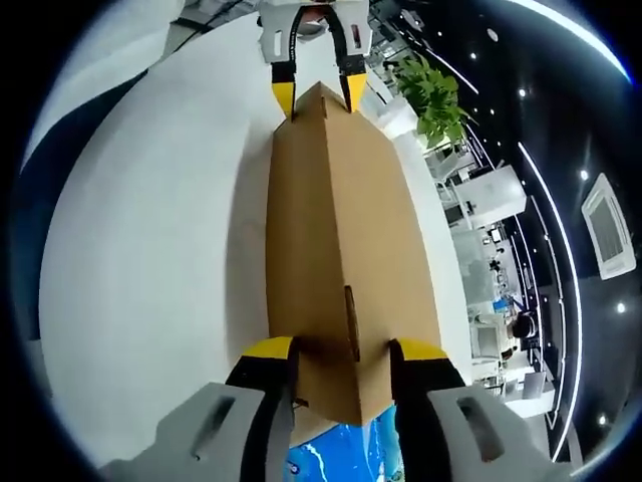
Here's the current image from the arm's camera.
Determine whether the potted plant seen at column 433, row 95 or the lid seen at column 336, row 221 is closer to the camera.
the lid

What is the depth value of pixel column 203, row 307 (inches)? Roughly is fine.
5 in

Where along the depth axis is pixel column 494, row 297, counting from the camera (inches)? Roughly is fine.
37 in

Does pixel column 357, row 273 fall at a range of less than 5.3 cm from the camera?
no

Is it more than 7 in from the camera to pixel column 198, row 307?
no

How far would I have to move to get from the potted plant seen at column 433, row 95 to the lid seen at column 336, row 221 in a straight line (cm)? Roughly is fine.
72 cm

